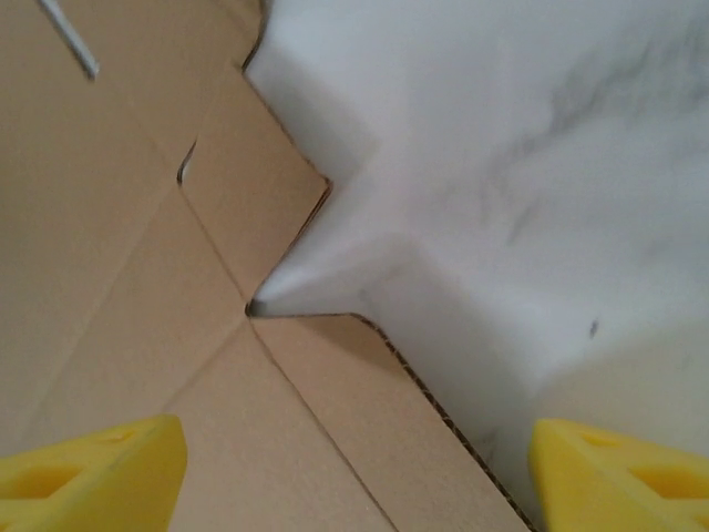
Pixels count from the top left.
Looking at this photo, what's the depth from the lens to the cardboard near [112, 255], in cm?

The cardboard near [112, 255] sits about 16.1 cm away.

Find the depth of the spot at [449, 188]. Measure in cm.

9.9 cm.

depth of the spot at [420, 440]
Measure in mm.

I'd estimate 107 mm.

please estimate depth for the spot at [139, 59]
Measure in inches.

It's 5.4 in away.

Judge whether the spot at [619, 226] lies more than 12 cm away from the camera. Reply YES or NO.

NO

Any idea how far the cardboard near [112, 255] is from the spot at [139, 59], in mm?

They're about 69 mm apart.

